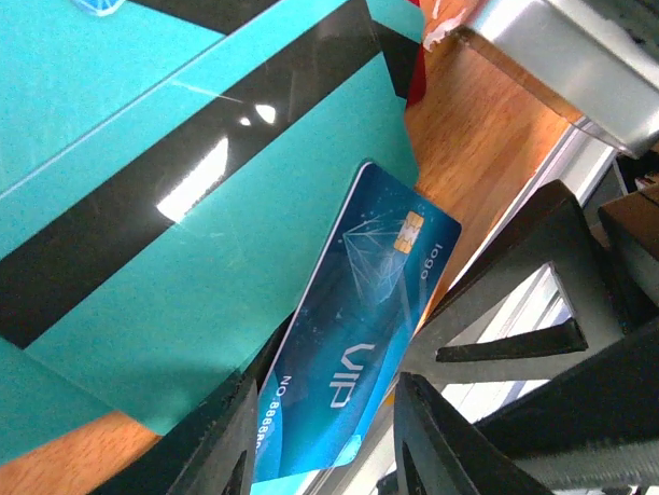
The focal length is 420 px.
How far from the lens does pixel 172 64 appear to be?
0.210 feet

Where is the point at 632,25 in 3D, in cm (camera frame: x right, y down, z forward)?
(4.6, -3.4, 6.5)

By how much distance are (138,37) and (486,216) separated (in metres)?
0.119

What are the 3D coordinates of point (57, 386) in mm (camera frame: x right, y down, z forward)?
(-45, 23, 68)

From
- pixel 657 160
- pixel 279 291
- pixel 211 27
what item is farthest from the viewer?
pixel 657 160

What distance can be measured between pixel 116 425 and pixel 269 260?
4.2 centimetres

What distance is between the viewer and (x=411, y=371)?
15.3 cm

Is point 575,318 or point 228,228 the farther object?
point 575,318

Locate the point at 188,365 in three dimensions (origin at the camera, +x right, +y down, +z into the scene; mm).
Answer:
(-28, 23, 83)

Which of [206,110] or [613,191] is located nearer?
[206,110]

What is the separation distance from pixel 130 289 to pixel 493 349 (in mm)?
125

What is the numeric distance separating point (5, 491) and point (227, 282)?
4.9 centimetres

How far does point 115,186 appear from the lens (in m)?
0.064

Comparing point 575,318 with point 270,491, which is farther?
point 575,318

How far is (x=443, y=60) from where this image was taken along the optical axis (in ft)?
0.344

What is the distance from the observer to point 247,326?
0.090m

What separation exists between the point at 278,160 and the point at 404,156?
0.038 metres

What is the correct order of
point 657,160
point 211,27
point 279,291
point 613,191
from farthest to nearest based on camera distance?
point 613,191 → point 657,160 → point 279,291 → point 211,27

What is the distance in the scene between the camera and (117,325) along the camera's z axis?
0.071 m

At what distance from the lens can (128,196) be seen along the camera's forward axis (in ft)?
0.216

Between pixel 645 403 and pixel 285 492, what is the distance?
0.296 ft

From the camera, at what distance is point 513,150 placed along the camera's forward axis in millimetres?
143

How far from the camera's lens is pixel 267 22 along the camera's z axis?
0.235ft
